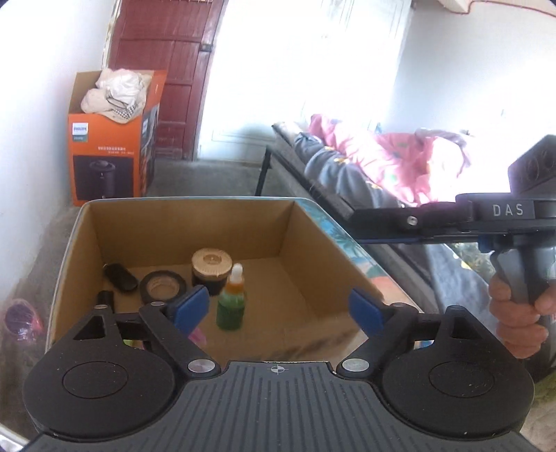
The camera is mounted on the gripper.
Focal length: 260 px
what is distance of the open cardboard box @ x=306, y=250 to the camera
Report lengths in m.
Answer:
Roughly 0.370 m from the viewpoint.
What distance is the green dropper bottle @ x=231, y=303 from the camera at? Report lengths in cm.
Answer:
Close to 27.0 cm.
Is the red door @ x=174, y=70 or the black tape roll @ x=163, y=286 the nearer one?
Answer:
The black tape roll is nearer the lens.
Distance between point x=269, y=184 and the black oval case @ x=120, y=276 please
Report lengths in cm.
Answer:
Estimated: 147.8 cm.
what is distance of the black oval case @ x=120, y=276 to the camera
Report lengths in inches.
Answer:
About 11.8 in.
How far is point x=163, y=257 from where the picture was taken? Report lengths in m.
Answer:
I'd estimate 0.350 m.
